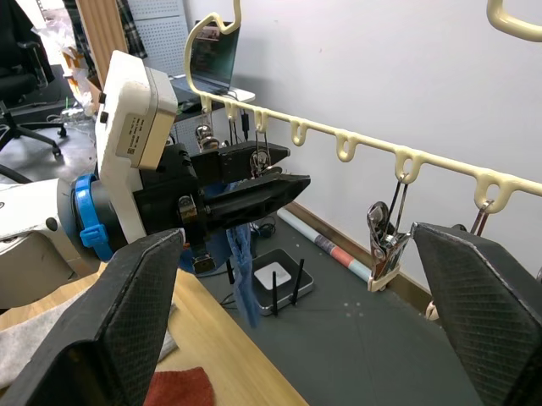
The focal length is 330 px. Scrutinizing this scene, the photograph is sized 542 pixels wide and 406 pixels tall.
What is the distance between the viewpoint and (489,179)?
0.420 ft

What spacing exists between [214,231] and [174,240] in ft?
0.35

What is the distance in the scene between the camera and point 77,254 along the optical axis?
183 millimetres

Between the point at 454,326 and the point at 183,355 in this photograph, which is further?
the point at 183,355

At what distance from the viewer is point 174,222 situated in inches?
7.54

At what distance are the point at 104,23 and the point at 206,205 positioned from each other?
1.305ft

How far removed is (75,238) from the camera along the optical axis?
182 mm

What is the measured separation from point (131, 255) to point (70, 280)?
0.498 ft

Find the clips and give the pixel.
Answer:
(385,245)

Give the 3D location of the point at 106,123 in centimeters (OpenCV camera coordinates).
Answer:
(-7.9, -3.6, 15.6)

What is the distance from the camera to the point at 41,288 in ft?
0.60

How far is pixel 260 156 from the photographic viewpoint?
0.24 meters

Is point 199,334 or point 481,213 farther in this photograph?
point 199,334

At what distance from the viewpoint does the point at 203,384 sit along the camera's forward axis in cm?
31.3

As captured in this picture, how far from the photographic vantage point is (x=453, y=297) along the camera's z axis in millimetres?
83

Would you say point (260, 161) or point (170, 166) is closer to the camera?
point (170, 166)

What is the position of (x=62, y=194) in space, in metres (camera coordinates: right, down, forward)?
(-0.119, -0.002, 0.184)

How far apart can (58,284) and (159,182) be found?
3.39 inches
